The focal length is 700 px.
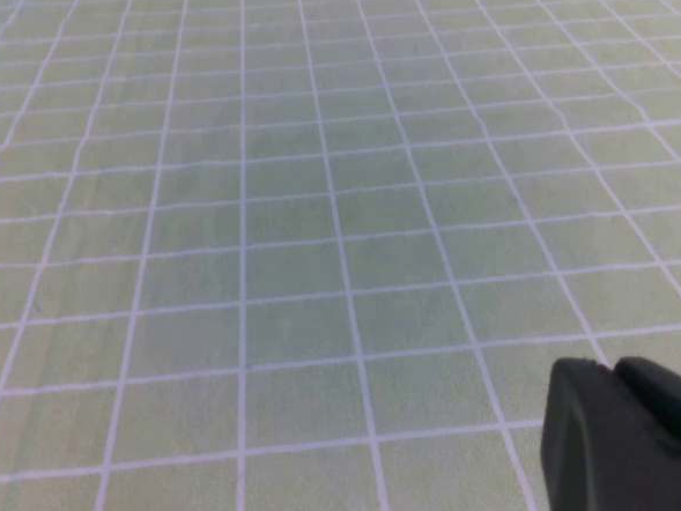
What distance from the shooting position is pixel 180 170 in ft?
1.31

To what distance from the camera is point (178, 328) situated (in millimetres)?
302

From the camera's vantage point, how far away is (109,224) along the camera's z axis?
0.36 meters

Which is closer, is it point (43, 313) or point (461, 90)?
point (43, 313)

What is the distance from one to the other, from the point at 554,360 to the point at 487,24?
0.35 metres

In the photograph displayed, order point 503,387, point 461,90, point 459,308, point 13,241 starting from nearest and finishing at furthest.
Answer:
1. point 503,387
2. point 459,308
3. point 13,241
4. point 461,90

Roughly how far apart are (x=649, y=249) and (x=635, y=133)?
11.1 centimetres

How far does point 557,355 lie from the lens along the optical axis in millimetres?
286

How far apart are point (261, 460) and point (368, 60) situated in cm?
33.6

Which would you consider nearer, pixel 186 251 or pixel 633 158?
pixel 186 251

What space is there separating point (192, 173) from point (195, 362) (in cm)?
14.3

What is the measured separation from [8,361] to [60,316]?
0.03 m

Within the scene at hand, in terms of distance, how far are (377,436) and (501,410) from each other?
48 millimetres

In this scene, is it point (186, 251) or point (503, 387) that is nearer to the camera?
point (503, 387)

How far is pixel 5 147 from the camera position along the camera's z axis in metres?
0.42

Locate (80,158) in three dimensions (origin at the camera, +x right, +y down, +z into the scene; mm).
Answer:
(-152, -57, 411)

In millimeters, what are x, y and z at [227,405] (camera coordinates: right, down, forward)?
(-44, 58, 270)

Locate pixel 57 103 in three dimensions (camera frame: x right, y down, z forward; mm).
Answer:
(-187, -101, 465)

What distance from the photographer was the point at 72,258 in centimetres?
34.2

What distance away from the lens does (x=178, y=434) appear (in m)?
0.26

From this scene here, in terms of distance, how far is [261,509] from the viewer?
9.31 inches

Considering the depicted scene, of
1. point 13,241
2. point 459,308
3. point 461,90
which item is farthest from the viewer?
point 461,90

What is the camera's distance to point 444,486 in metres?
0.24
